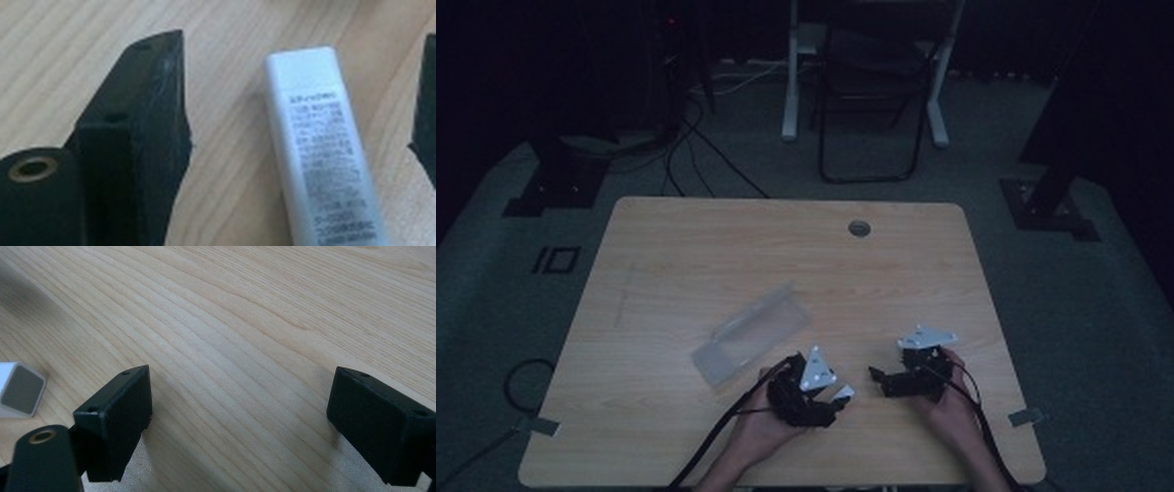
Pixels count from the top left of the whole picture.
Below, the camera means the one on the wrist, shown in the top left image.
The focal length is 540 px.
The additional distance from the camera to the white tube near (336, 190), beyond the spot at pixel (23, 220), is six centimetres.
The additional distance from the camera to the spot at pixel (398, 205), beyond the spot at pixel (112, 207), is six centimetres.
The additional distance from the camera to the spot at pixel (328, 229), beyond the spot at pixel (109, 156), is four centimetres.
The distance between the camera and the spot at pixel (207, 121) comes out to sixteen centimetres.
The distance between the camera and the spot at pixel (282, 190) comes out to fifteen centimetres.
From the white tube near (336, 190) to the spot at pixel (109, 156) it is six centimetres.
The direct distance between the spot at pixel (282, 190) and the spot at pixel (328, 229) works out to three centimetres.
